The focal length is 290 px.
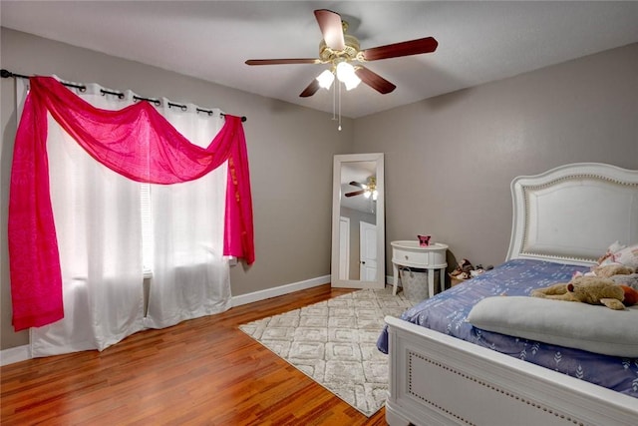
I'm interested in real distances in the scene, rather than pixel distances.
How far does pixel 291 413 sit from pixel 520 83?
359cm

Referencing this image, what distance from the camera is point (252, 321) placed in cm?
293

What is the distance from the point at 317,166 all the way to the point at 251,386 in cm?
291

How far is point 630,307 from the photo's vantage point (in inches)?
47.9

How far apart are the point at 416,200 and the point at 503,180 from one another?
1.04m

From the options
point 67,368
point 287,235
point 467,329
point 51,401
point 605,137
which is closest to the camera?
point 467,329

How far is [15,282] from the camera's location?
2.11 meters

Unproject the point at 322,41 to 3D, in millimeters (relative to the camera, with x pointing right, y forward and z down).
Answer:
(24, 2021, -1193)

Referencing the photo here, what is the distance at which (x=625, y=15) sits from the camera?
204 centimetres

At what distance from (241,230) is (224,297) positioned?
0.76 metres

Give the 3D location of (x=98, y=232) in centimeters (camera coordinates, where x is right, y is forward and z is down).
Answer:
(-185, 244, 17)

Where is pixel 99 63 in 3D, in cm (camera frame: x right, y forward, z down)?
(-190, 251, -129)

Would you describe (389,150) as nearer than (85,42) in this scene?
No

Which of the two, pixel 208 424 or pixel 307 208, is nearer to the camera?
pixel 208 424

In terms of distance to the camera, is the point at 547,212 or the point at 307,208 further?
the point at 307,208

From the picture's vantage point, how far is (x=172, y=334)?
2662 mm

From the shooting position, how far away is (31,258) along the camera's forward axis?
2154 mm

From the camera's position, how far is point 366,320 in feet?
9.59

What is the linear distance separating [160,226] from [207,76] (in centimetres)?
161

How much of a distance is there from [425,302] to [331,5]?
77.5 inches

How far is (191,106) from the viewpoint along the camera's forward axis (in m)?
2.95

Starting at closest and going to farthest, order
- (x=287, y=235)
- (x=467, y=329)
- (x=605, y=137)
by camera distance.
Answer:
(x=467, y=329) → (x=605, y=137) → (x=287, y=235)

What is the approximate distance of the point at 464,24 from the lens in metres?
2.13
